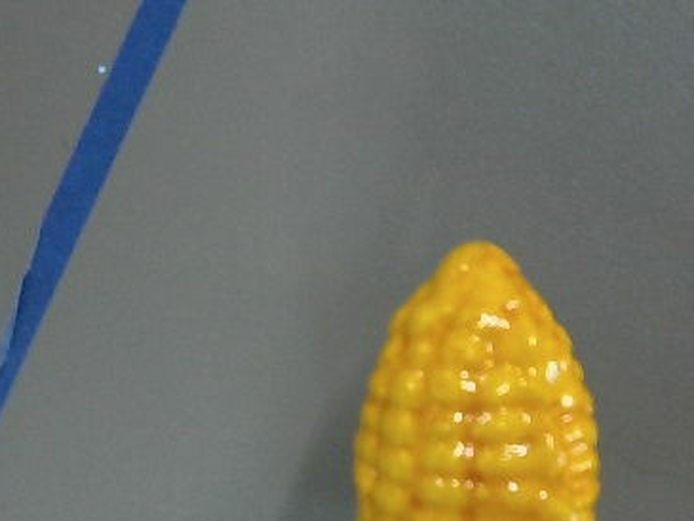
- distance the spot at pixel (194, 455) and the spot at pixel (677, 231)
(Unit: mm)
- 127 mm
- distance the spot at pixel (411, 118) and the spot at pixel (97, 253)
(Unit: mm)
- 84 mm
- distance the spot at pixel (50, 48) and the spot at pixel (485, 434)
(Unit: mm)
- 150 mm
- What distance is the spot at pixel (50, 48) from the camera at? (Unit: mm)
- 218 mm
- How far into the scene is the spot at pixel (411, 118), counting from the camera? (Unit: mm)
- 204 mm
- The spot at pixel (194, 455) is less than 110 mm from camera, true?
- no
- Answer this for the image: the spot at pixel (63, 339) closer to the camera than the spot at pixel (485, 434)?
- no
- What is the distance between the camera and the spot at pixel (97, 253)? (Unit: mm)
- 219 mm
